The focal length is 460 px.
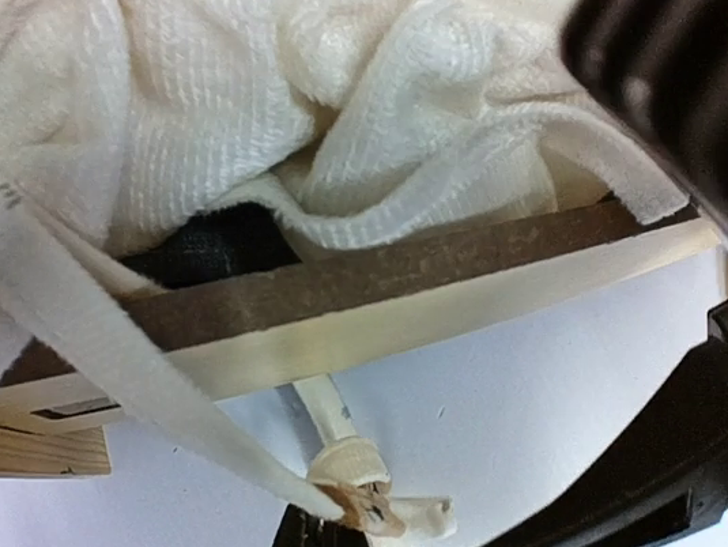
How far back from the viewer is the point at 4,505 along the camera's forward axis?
0.116 metres

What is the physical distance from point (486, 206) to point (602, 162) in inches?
1.11

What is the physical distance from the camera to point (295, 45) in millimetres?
64

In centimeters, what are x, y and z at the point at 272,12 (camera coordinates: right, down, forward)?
(-1.3, -3.9, 6.1)

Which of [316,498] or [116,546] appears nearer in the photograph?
[316,498]

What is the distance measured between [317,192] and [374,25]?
2.9 centimetres

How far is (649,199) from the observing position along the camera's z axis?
0.273 feet

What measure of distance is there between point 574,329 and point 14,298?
0.674ft

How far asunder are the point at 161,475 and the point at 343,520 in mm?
90

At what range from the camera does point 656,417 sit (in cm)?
7.2

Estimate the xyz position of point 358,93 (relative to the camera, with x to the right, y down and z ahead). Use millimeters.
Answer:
(-1, -27, 67)

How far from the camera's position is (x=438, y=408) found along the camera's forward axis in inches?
6.60

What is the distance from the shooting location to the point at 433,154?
0.072 meters

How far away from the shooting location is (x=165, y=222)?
0.231 feet

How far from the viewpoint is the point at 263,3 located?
0.060 m

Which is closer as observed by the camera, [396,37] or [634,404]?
[396,37]

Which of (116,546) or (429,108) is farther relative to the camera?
(116,546)
